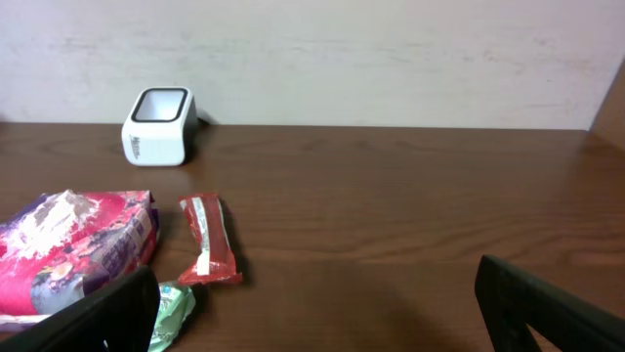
If a hook dragged the orange-red wrapper seen at (213,269) horizontally until it reached the nearer side edge of the picture, would it move left or right?
=> left
From the camera's view, which way, right or left, would the gripper need to slide to meet the mint-green packet seen at (177,304)?
=> left
